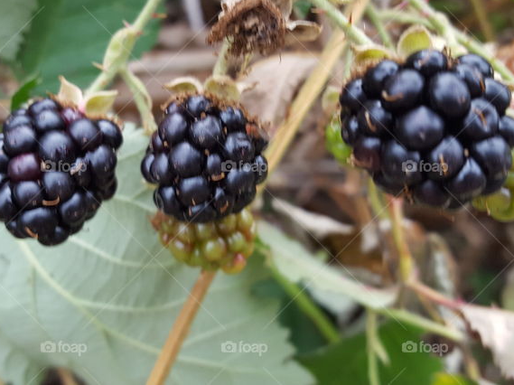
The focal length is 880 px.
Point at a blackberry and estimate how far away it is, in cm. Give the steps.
Position in the image: (430, 127)
Endpoints: (340, 100), (509, 149)
Span in the image = sqrt((509 - 340)^2 + (149 - 100)^2) = 176 px
Physical span ≈ 2.1 cm
Depth = focal length * physical span / span in the image = 880 * 2.1 / 176 = 10.5 cm
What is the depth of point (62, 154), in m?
0.11
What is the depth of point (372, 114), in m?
0.11
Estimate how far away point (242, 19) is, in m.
0.11
